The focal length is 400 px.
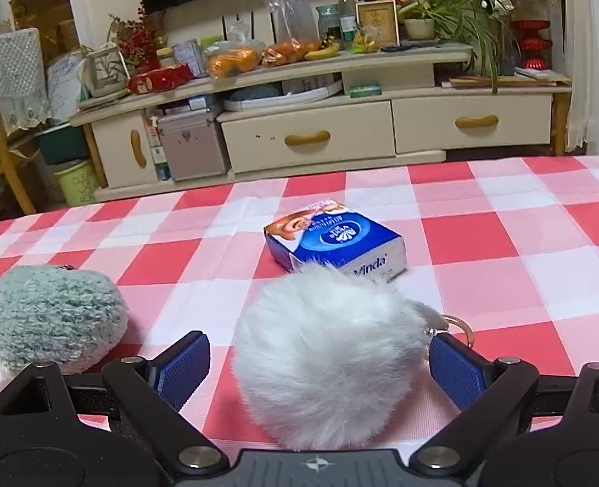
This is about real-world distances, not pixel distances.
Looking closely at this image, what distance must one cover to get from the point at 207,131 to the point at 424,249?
1.124m

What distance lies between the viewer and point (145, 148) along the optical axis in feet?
4.412

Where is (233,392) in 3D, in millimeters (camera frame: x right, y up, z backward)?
(-31, -68, -179)

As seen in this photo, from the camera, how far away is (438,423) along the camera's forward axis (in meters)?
0.146

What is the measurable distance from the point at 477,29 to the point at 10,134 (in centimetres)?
175.2

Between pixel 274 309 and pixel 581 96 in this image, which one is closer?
pixel 274 309

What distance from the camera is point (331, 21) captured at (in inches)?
47.56

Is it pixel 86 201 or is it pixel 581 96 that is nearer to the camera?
pixel 581 96

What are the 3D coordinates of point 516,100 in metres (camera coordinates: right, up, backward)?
(0.648, 0.431, -1.056)

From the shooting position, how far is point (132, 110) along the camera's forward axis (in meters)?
1.270

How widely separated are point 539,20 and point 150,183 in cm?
151.8

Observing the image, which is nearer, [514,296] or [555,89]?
[514,296]

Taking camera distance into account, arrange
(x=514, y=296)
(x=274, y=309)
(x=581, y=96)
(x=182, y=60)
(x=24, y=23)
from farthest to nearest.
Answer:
(x=24, y=23), (x=182, y=60), (x=581, y=96), (x=514, y=296), (x=274, y=309)

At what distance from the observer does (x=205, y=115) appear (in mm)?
1217

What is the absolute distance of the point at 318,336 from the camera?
0.113 meters

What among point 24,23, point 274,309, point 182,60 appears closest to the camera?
point 274,309

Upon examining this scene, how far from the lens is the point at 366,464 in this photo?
2.17 inches

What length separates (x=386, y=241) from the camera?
0.691 ft

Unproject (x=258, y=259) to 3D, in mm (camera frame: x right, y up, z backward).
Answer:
(-27, -11, -270)

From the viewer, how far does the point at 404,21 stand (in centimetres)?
113.3

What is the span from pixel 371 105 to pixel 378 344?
1128 millimetres

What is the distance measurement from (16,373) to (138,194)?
1362 mm

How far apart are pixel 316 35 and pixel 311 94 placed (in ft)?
0.614
